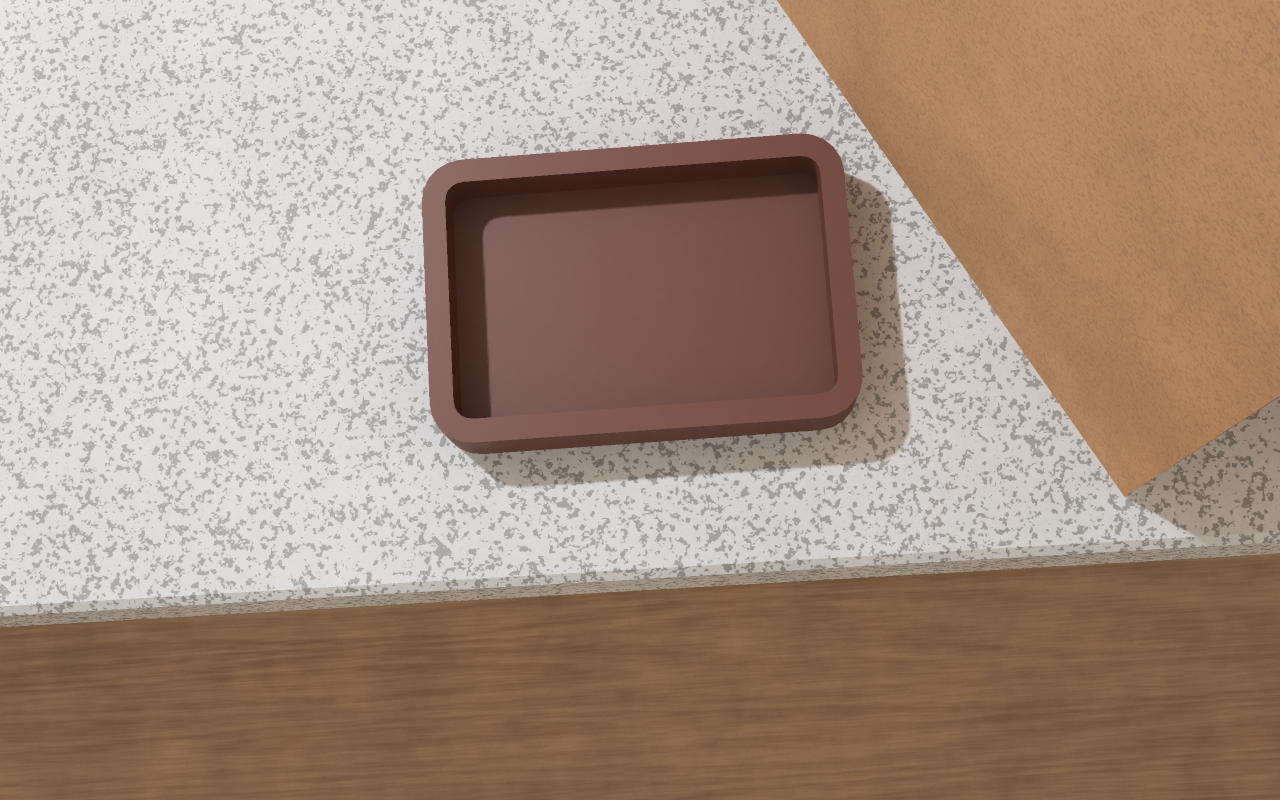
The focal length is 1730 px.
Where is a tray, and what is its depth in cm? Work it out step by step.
Location: (640, 294)
Edges: (426, 311), (853, 278)
Size in the image = √((853 − 426)² + (311 − 278)²) = 428 px
True size ≈ 9.3 cm
Depth = focal length × true size / size in the image = 1730 × 9.3 / 428 = 37.6 cm
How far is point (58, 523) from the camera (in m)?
0.388
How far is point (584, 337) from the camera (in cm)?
38.7
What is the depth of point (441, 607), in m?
1.143
